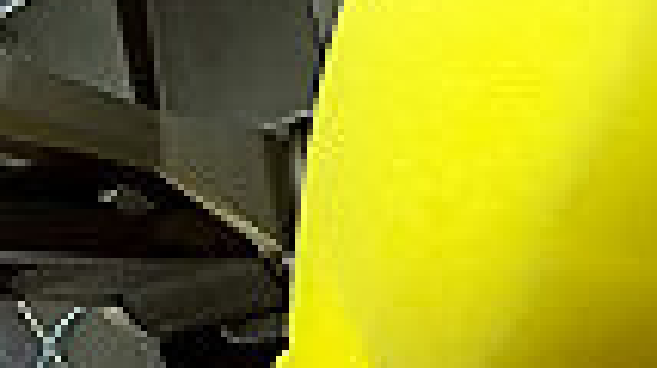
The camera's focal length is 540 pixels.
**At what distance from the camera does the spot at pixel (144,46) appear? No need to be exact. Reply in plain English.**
Estimated at 517 mm.

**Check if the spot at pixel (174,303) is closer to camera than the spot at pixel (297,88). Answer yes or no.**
Yes.

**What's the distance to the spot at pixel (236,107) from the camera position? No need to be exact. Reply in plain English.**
It's 479 mm away.

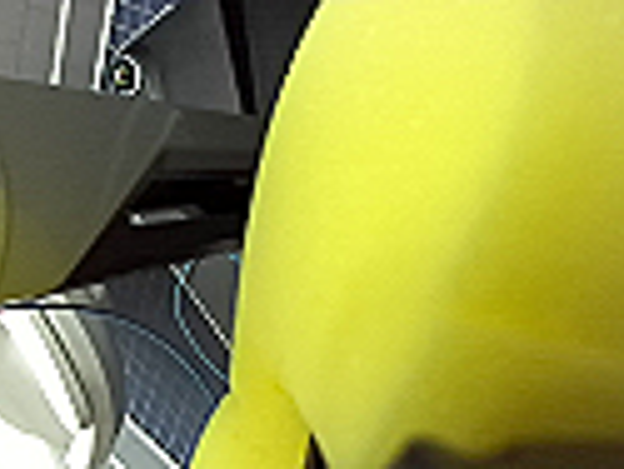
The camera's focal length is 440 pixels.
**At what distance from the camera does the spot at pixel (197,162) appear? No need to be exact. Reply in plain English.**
Estimated at 220 mm.

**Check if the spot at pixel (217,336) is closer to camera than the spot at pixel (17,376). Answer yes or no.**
Yes.

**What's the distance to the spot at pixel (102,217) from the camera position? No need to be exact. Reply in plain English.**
It's 162 mm away.

